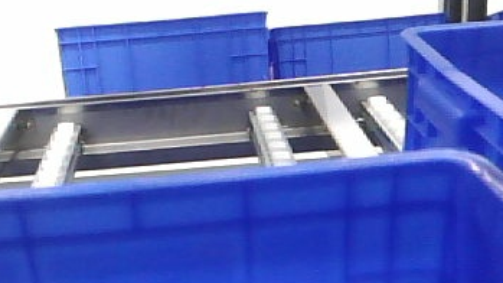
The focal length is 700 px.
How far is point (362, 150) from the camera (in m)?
0.808
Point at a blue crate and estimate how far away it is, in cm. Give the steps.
Position in the image: (185, 52)
Edge pixels: (62, 62), (267, 46)
Span in the image = √((267 - 62)² + (62 - 46)²) = 206 px
Real span ≈ 38.7 cm
Depth = focal length × real span / span in the image = 700 × 38.7 / 206 = 131.5 cm
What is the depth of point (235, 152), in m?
1.042
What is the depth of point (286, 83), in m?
1.045
